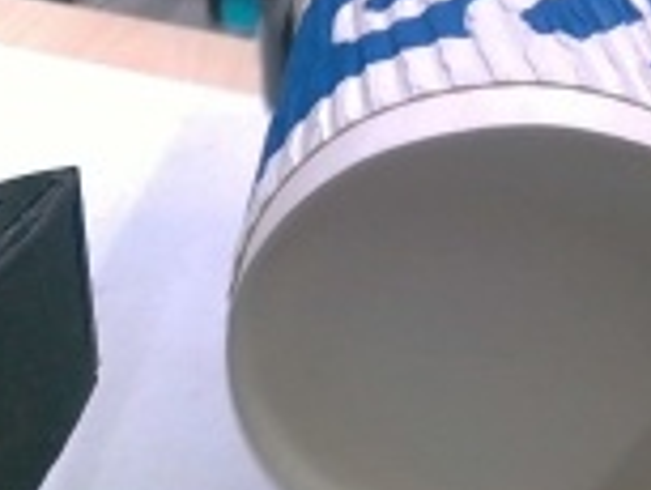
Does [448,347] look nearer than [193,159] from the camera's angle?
Yes

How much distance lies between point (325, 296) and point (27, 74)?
0.420 m

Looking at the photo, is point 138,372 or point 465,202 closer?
point 465,202

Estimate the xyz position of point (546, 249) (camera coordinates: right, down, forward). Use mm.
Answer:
(20, 0, 81)

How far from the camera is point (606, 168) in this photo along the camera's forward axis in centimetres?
7.7

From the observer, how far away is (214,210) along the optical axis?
39.9cm

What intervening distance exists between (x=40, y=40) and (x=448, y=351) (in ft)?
1.609

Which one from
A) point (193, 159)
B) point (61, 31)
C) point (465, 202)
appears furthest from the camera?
point (61, 31)

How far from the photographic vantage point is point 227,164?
1.415ft

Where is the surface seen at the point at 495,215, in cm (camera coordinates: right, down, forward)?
(1.5, -0.3, 8.0)

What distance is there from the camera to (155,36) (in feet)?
1.838

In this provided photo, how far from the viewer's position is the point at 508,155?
0.254ft

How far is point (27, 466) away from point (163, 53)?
0.470 meters

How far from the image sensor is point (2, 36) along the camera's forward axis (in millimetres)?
522

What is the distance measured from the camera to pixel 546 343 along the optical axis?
0.085 metres

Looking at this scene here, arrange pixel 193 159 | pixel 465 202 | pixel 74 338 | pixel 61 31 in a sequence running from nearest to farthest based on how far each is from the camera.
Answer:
1. pixel 465 202
2. pixel 74 338
3. pixel 193 159
4. pixel 61 31

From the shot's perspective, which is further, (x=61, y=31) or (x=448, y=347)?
(x=61, y=31)

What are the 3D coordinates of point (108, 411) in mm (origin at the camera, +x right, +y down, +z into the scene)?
(-68, 52, 297)

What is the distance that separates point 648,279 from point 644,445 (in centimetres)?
1.9

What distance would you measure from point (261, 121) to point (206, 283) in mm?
138

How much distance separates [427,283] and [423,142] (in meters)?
0.013

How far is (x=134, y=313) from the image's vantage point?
336mm

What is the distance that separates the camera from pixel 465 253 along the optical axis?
82mm
